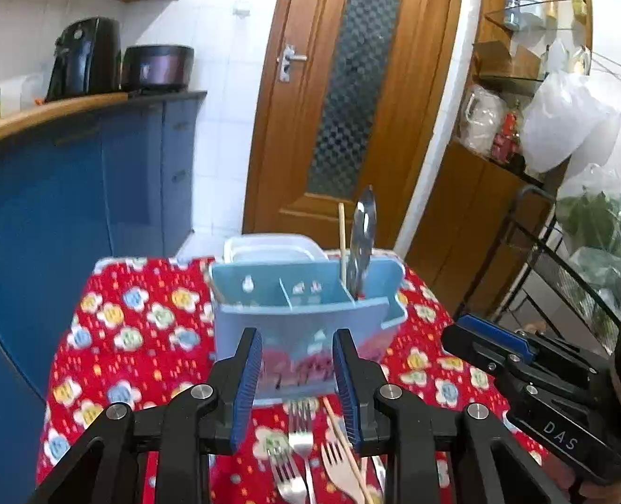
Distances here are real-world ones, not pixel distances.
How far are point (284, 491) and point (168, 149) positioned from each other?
1.162m

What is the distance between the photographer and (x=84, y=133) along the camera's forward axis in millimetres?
471

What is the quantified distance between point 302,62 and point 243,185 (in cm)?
70.3

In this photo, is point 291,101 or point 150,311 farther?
point 291,101

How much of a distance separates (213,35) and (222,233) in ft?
3.591

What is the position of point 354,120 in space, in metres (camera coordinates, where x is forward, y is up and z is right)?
(1.292, 0.638, 0.216)

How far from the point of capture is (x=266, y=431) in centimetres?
23.5

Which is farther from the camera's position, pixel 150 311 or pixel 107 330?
pixel 150 311

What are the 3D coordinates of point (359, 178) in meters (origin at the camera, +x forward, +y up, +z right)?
(1.447, 0.378, 0.254)

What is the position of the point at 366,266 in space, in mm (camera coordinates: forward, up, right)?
(288, -15, 56)

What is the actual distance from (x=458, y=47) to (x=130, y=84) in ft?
5.002

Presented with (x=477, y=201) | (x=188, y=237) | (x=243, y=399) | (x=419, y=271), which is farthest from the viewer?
(x=188, y=237)

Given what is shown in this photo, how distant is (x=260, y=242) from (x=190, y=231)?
1.305 m

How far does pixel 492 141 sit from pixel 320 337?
3.970 ft

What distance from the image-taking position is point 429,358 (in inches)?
14.75

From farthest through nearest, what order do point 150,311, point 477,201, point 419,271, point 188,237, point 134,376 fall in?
point 188,237
point 419,271
point 477,201
point 150,311
point 134,376

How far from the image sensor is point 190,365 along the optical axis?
295mm

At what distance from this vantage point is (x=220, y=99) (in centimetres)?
121.4

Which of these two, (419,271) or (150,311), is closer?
(150,311)

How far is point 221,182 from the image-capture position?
4.753ft

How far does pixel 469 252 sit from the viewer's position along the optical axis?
1001mm

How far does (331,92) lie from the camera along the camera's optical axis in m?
1.215

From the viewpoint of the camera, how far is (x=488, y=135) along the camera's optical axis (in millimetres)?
1001
